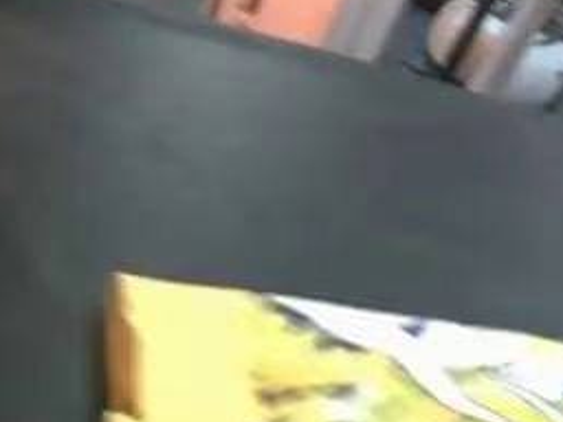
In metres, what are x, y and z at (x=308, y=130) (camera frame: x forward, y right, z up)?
(0.519, 0.016, 0.054)

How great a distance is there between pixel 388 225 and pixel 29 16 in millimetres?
286

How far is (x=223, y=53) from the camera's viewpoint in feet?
1.855

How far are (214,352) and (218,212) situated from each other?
0.403 ft

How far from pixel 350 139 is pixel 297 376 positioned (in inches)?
10.16

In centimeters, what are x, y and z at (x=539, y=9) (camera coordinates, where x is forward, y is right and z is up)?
(163.0, 50.1, 39.7)

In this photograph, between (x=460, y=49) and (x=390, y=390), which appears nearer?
(x=390, y=390)

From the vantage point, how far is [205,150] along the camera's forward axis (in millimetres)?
449

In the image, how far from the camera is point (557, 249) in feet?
1.687

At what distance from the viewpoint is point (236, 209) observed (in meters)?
0.413

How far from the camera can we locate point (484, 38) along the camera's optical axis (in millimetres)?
2958

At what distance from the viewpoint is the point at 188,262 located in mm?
360

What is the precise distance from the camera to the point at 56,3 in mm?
532

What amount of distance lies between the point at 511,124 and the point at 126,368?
1.552ft

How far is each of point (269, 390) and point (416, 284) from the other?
5.99 inches

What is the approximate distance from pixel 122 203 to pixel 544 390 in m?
0.222

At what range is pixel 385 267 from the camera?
42.3cm

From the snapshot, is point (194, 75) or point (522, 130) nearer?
point (194, 75)

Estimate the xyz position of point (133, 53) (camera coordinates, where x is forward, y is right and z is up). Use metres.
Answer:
(0.514, -0.106, 0.112)

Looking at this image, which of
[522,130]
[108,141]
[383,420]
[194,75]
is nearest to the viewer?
[383,420]

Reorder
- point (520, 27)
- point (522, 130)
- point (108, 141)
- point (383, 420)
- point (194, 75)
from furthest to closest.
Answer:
point (520, 27) → point (522, 130) → point (194, 75) → point (108, 141) → point (383, 420)

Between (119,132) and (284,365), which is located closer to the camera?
(284,365)

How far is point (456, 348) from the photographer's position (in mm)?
361
